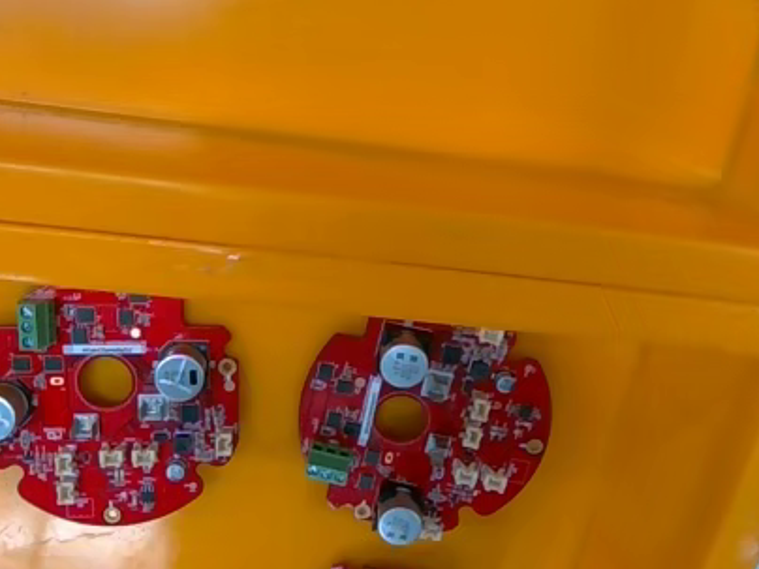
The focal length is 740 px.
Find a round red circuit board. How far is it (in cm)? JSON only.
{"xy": [481, 425], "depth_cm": 26.7}
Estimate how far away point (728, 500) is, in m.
0.227
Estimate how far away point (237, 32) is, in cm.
22.7
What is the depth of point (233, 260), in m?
0.185
